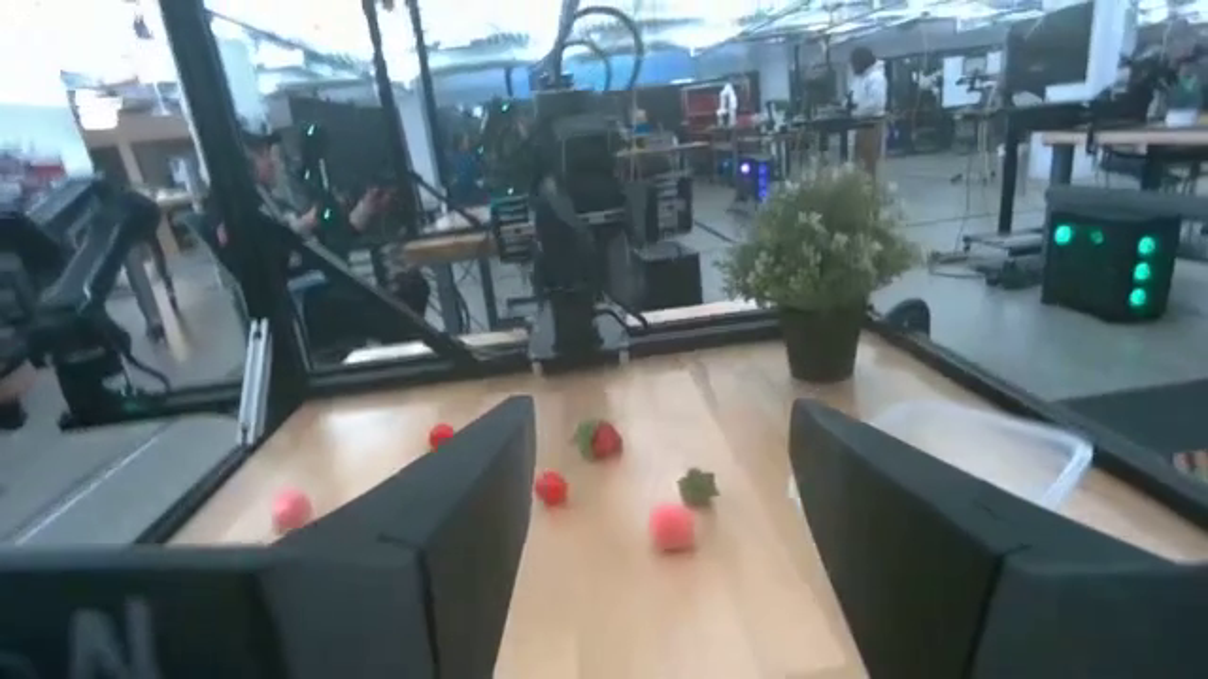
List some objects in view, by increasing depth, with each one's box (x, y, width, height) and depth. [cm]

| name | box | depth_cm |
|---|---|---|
| clear plastic container | [870, 402, 223, 107] | 39.6 |
| red strawberry | [534, 472, 34, 35] | 47.5 |
| red strawberry | [591, 422, 32, 36] | 54.0 |
| potted plant | [721, 166, 196, 217] | 55.2 |
| black box with green lights | [1042, 202, 140, 121] | 297.8 |
| potted plant | [1165, 70, 37, 56] | 298.4 |
| black monitor | [1004, 0, 91, 98] | 359.4 |
| black monitor | [804, 62, 34, 47] | 395.7 |

